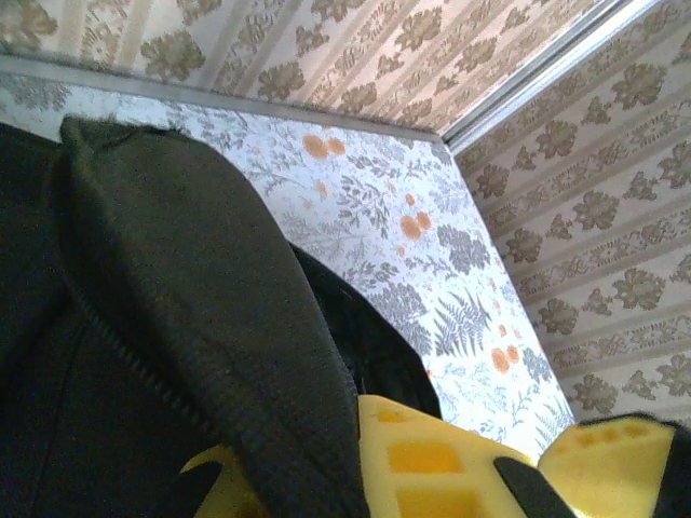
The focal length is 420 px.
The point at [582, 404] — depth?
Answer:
Roughly 72.7 cm from the viewpoint.
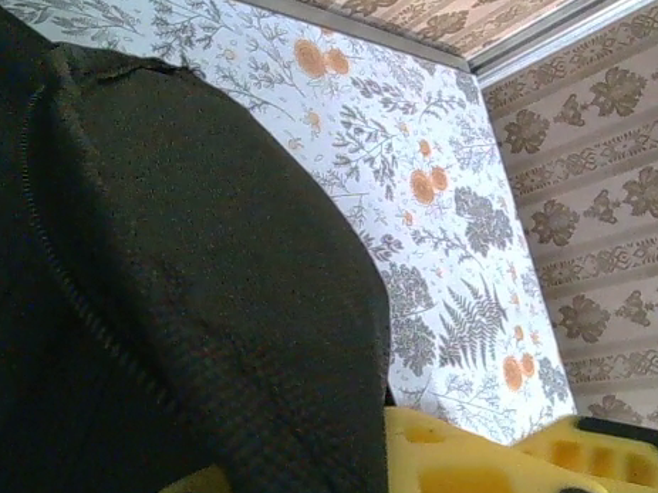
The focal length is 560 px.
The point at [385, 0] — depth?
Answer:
Roughly 61.0 cm from the viewpoint.
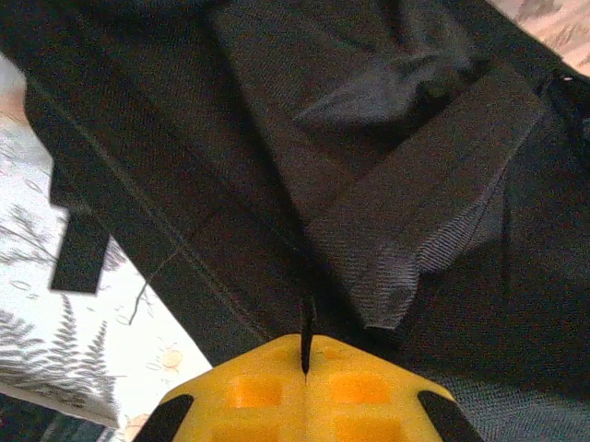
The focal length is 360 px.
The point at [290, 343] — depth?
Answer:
Roughly 8.5 cm from the viewpoint.
